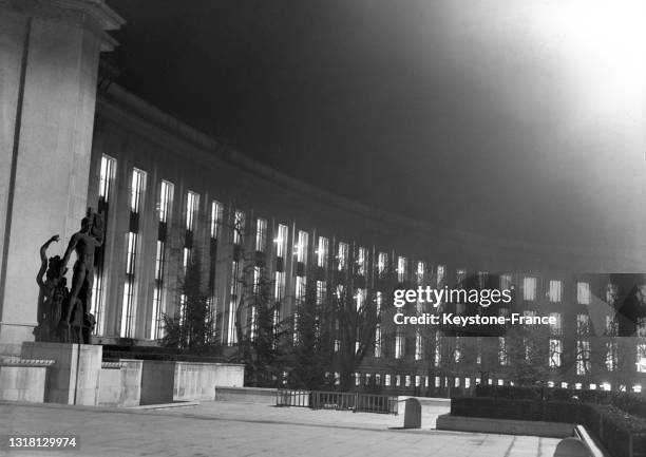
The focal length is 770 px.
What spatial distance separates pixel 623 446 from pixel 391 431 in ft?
21.1

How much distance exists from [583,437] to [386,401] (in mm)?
13984

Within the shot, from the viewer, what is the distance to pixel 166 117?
51.9 metres

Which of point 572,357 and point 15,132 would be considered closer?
point 15,132

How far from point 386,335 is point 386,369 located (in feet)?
78.6

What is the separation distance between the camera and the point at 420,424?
69.9 ft

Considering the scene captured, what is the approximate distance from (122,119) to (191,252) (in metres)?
11.8

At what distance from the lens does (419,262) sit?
79.4 m

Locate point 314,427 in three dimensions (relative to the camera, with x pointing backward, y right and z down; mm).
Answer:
(-15969, -186, 4146)

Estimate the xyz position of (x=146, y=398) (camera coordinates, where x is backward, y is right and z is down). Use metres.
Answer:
(-24.22, -5.57, 5.36)

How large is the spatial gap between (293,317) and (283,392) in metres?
24.0

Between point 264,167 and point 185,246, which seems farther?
point 264,167

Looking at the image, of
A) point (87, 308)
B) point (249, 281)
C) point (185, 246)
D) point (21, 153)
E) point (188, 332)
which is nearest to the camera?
point (87, 308)

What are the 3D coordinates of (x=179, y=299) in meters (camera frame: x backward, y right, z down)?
(-49.91, -9.29, 4.59)

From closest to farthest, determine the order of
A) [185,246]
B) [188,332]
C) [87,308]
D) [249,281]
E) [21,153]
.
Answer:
[87,308] < [21,153] < [188,332] < [185,246] < [249,281]

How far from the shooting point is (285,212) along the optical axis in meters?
67.1

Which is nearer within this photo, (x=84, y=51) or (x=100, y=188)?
(x=84, y=51)

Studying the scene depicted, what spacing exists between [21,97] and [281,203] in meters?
38.5

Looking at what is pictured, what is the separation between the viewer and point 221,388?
3128cm

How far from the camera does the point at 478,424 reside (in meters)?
20.7

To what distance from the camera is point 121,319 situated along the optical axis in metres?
47.0

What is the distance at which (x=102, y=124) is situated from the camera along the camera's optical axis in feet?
147

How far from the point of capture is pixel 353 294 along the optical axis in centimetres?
5238
